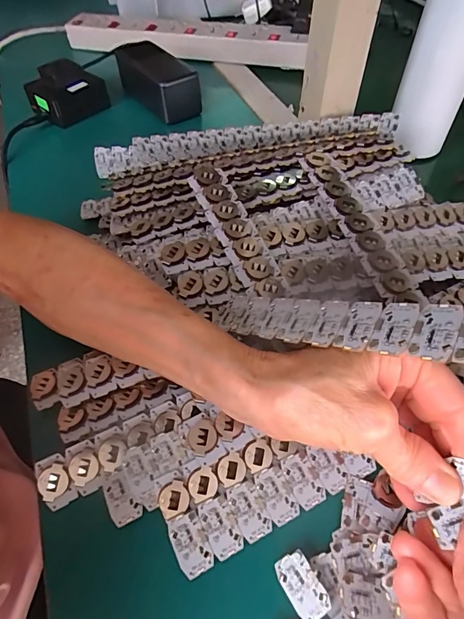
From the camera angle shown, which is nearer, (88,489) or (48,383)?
(88,489)

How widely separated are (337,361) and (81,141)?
0.474 m

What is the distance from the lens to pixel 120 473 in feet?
0.789

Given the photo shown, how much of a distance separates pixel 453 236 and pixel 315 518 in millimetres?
236

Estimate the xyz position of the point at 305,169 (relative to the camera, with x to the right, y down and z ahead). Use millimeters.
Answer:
(62, -118, 333)

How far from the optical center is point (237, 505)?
228mm

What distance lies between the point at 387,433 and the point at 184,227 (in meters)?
0.215

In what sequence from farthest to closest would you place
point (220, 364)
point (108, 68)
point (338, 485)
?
point (108, 68) → point (338, 485) → point (220, 364)

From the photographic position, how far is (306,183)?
1.081 feet

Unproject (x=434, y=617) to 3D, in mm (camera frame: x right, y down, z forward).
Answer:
(90, 136, 175)

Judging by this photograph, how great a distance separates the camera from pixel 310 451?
0.801 ft

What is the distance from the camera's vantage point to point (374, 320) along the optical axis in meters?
0.195

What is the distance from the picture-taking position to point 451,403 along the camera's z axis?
18.6cm

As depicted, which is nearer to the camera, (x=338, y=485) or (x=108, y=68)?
(x=338, y=485)

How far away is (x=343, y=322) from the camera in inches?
8.05

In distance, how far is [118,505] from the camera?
23.1 cm

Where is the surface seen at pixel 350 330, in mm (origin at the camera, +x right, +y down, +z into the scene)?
(60, 10, 199)

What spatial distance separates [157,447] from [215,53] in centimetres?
56.5

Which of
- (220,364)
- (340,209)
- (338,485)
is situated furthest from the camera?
(340,209)

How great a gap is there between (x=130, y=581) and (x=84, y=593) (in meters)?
0.025

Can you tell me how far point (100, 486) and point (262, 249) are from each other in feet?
0.611

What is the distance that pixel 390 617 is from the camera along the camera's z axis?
193 mm

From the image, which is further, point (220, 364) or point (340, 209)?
point (340, 209)
